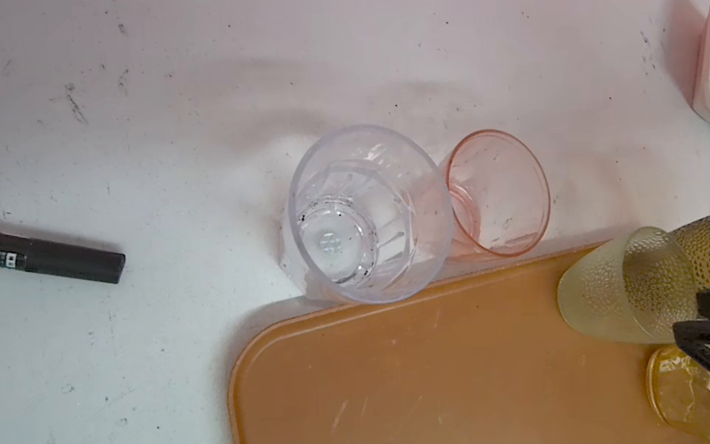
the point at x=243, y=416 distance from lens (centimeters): 28.8
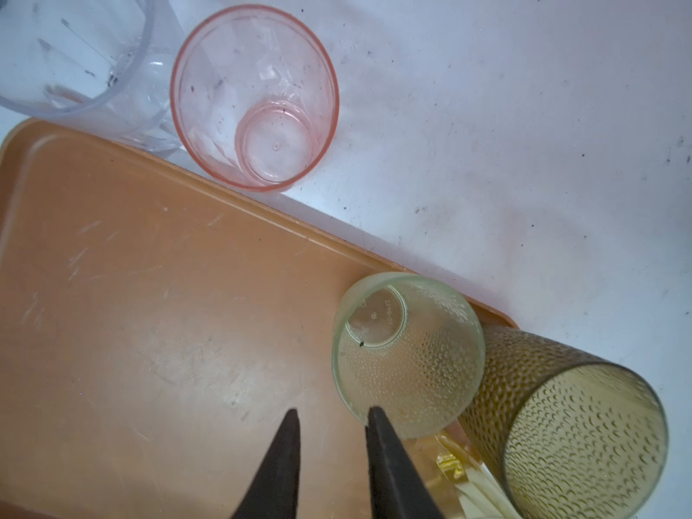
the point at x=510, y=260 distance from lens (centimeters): 22.7
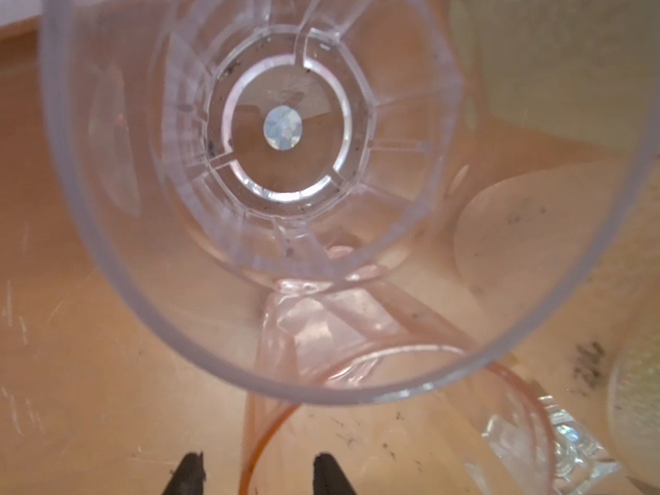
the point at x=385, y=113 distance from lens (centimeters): 14.3
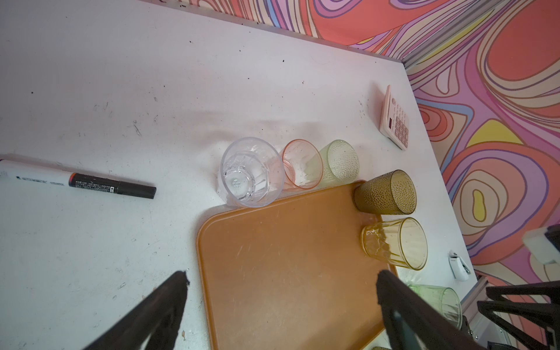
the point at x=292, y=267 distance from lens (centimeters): 32.5
